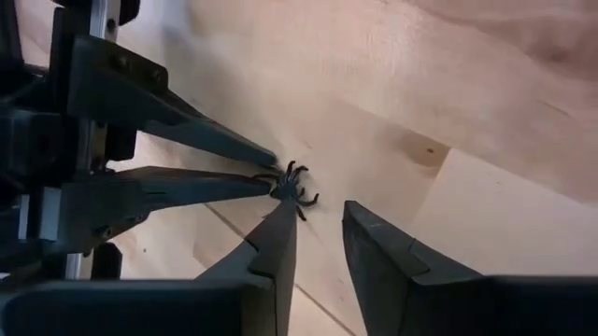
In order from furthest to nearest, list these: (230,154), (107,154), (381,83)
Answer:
(107,154)
(230,154)
(381,83)

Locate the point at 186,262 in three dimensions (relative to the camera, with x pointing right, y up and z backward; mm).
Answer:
(-76, -66, -208)

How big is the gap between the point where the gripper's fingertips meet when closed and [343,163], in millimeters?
21

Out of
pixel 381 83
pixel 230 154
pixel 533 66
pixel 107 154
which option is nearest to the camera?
pixel 533 66

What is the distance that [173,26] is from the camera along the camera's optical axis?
6.59 inches

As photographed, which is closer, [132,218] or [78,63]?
[78,63]

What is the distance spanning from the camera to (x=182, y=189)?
123 mm

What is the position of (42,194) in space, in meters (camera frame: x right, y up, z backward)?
(-0.096, -0.011, -0.113)

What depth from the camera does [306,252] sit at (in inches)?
5.22

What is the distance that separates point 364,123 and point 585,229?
63 millimetres

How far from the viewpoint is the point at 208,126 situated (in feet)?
0.402

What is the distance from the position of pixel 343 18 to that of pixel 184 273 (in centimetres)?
19.2

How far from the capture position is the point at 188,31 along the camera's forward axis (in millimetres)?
159

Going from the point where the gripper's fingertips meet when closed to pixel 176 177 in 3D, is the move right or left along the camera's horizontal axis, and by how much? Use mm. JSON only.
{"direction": "left", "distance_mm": 60}

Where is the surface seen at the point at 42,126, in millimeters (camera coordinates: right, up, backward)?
(-92, 15, -109)

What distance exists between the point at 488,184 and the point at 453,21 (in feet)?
0.149

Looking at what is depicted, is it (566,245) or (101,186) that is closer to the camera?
(566,245)

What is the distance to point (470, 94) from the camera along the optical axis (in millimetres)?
82

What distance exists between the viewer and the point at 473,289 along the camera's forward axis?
44mm

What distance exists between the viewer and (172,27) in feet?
0.549

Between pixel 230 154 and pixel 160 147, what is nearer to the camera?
pixel 230 154

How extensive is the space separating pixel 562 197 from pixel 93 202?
148 millimetres

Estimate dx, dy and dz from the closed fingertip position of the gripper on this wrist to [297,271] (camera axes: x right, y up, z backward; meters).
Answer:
(-0.010, -0.029, -0.029)

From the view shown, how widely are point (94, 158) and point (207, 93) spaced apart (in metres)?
0.060

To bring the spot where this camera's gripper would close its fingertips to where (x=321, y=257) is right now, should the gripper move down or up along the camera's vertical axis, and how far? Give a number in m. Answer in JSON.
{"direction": "down", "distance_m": 0.019}

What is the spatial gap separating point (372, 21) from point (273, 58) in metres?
0.045

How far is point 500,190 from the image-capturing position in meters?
0.081
